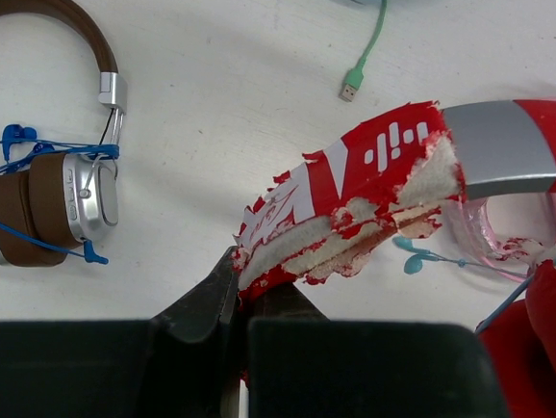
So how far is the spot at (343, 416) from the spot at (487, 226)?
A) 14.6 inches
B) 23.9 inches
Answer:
A)
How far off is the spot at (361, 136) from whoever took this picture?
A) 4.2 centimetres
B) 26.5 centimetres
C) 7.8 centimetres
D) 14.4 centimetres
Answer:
C)
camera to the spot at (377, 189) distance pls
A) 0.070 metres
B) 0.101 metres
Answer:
A)
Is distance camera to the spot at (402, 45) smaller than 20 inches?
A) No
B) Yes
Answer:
B)
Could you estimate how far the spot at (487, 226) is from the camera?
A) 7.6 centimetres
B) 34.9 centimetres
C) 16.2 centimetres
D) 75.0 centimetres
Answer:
B)
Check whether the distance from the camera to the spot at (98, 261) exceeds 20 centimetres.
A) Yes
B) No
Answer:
A)
